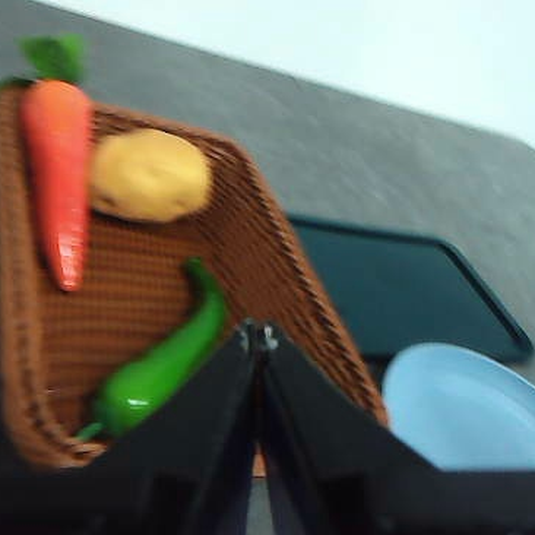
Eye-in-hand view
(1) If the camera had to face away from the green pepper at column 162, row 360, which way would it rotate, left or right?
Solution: right
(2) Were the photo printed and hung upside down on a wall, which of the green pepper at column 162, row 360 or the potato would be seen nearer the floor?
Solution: the potato
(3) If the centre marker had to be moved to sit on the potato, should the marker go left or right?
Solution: left
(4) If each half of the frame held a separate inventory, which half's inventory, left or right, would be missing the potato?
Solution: right
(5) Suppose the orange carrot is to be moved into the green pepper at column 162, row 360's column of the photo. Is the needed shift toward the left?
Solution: no
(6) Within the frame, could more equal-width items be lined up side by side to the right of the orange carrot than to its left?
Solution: yes
